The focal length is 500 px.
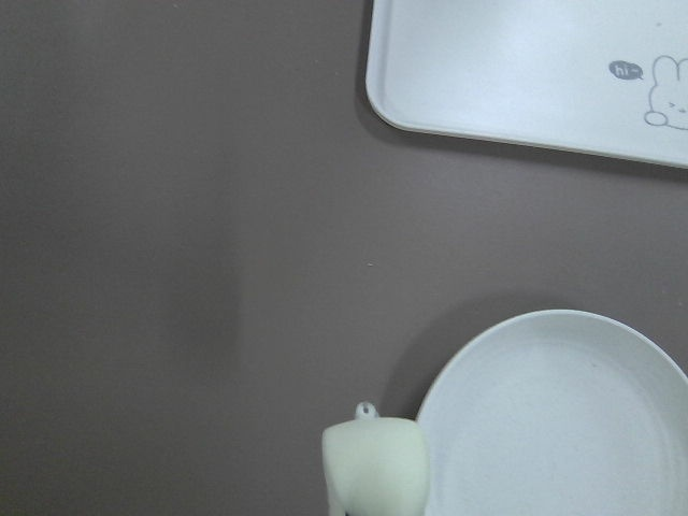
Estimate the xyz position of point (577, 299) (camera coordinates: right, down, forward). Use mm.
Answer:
(161, 27, 345)

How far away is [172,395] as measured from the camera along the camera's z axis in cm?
30.6

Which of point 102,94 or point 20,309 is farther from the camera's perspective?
point 102,94

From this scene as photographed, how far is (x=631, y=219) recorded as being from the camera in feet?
1.187

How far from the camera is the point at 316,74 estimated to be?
361 mm

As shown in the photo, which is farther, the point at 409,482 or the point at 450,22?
the point at 450,22

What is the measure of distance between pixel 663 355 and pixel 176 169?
13.33 inches

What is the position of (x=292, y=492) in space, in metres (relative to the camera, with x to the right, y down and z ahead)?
(-0.031, 0.140, 0.301)

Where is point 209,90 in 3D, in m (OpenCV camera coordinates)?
(-0.095, -0.119, 0.350)

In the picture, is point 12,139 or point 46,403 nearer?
point 46,403

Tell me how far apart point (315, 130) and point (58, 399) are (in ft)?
0.778

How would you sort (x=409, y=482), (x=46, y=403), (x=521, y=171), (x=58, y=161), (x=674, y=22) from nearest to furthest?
1. (x=409, y=482)
2. (x=46, y=403)
3. (x=58, y=161)
4. (x=521, y=171)
5. (x=674, y=22)

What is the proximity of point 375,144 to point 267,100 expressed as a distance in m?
0.083

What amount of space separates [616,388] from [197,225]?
11.65 inches

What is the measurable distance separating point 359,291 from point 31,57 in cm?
27.7

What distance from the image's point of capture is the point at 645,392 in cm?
32.5

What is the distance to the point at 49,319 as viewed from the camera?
0.309 meters

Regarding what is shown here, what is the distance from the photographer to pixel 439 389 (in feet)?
0.975

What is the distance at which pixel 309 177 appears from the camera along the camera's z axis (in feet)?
1.128

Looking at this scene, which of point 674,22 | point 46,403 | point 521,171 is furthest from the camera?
point 674,22

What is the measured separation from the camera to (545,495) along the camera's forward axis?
12.30 inches

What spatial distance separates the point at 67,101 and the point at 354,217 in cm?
21.0

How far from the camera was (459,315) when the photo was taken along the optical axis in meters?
0.334
